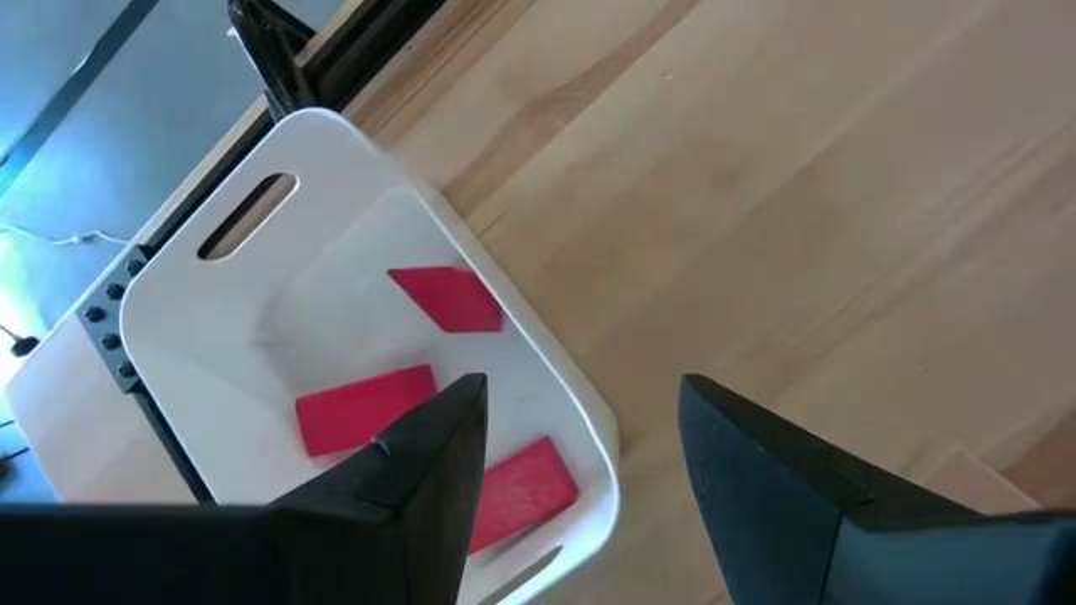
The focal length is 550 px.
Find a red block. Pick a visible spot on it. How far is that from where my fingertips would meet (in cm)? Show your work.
Where the fingertips would meet: pixel (592, 402), depth ≈ 11.0 cm
Red block: pixel (528, 488), depth ≈ 25.5 cm
Ahead = object depth − fingertip depth = 25.5 − 11.0 = 14.5 cm
Right of the fingertips ≈ -1.6 cm
Down from the fingertips ≈ 6.6 cm
Distance = √(ahead² + right² + down²) = √(14.5² + (-1.6)² + 6.6²) = 16.0 cm
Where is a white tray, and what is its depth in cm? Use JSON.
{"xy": [274, 321], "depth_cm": 30.3}
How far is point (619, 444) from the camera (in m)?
0.255
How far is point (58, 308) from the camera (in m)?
1.566
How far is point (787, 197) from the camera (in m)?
0.238
